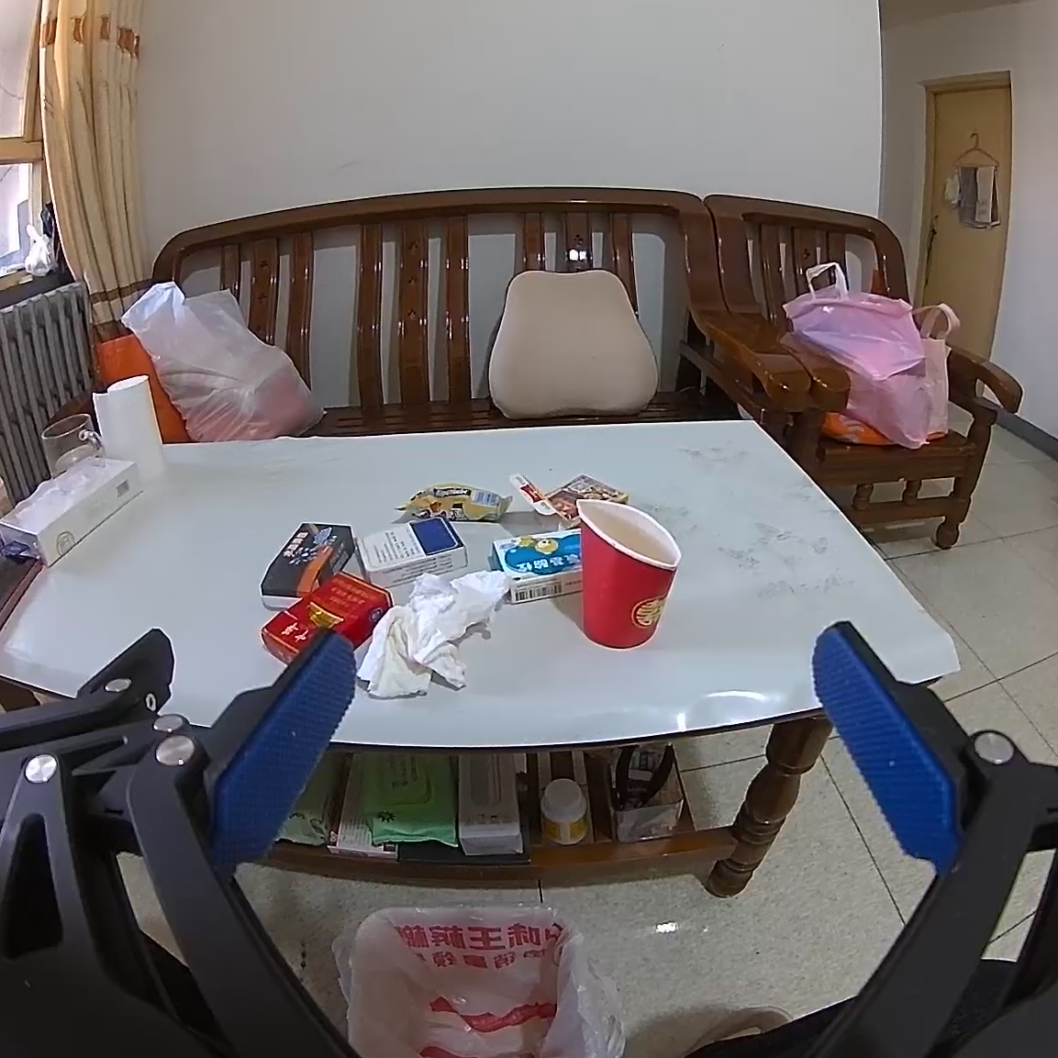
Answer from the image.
Which is at less depth: the pink bag at pixel (869,333) or the white box at pixel (115,486)? -> The white box
Quick one: depth of the paper roll? -> 21.0 inches
Tell me the actual length of the red paper cup. -> 3.8 inches
Given the red paper cup and the white plastic bag at pixel (231,387), return the one farther from the camera. -> The white plastic bag
